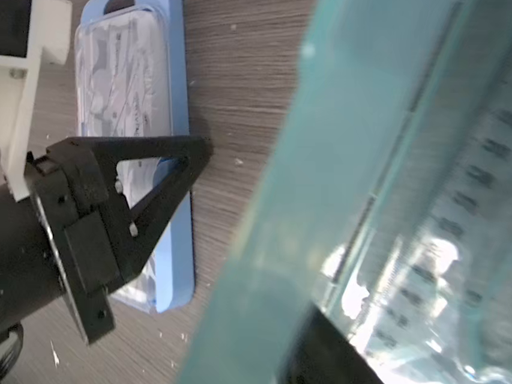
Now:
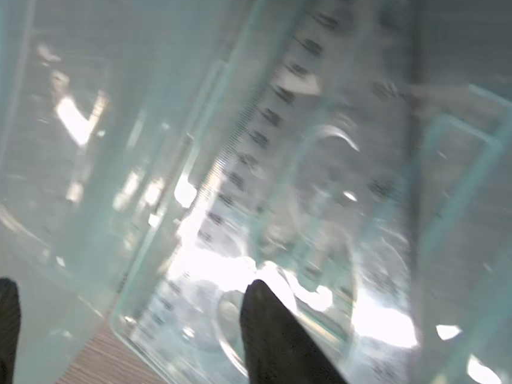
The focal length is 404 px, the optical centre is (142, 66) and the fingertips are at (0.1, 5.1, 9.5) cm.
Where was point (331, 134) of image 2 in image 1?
out of view
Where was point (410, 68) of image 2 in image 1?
out of view
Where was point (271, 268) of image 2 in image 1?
[499, 378]
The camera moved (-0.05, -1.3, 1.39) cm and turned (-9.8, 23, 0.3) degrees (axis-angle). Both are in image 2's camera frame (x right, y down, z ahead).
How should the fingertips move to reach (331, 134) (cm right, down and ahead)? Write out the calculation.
Same point in image 1: out of view, so can't triangulate
Depth ≈ 16.3 cm
Right of the camera ≈ 7.7 cm
Down from the camera ≈ 2.5 cm
Offset = (right, down, depth) - fingertips = (7.7, 2.5, 16.3) - (0.1, 5.1, 9.5) = (7.6, -2.6, 6.8) cm
Would the fingertips close on that exact spot? no
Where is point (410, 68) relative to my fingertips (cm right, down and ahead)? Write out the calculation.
Same point in image 1: out of view, so can't triangulate
Depth ≈ 14.8 cm
Right of the camera = (x - centre x) × depth / focal length = (410 - 142) × 14.8 / 404 = 9.8 cm
Down from the camera = (y - centre y) × depth / focal length = (68 - 66) × 14.8 / 404 = 0.1 cm
Offset = (right, down, depth) - fingertips = (9.8, 0.1, 14.8) - (0.1, 5.1, 9.5) = (9.7, -5.0, 5.3) cm
Would the fingertips close on that exact spot? no
